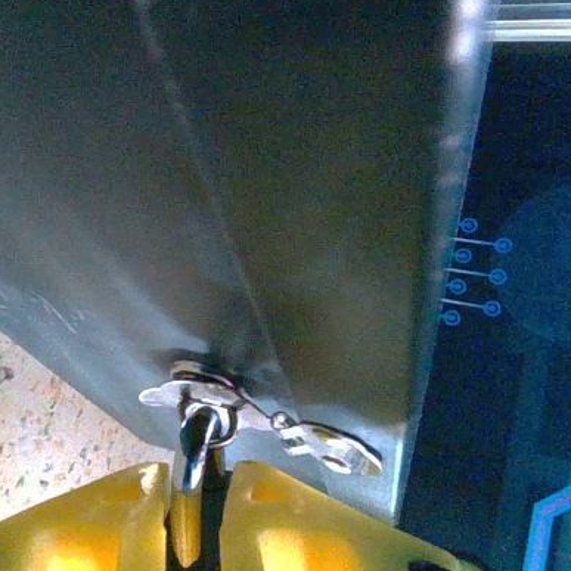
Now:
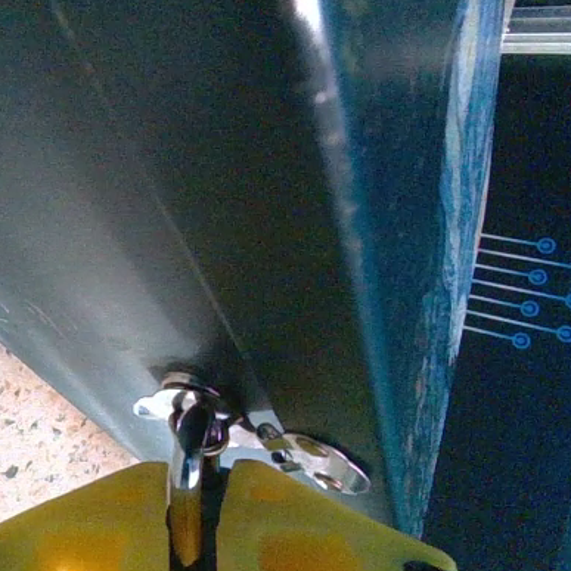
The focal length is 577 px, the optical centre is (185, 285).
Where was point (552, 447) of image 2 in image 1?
[486, 417]
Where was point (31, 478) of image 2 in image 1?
hidden
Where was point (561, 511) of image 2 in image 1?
[498, 476]
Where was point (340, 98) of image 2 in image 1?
moved
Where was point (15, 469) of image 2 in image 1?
hidden
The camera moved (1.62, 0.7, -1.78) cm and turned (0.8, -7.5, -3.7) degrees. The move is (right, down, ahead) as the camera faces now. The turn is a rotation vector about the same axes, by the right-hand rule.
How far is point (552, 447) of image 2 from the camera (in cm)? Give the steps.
Same point in image 1: (486, 417)
Lens distortion: small
With the camera's turn undone = (486, 417) rotated by (-0.8, 7.5, 3.7) degrees = (580, 460)
Parallax in x = 580 - 552 = 28 px
Pixels from centre = 580 - 185 = 395 px
Depth = (focal length * move right - pixels from centre * move ahead) / parallax = (577 * 1.62 - 395 * (-1.78)) / 28 = (934.74 - (-703.1)) / 28 = 1637.84 / 28 = 58.5 cm
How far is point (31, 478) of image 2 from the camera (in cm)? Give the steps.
Same point in image 1: hidden, so can't triangulate
Depth ≈ 14.8 cm
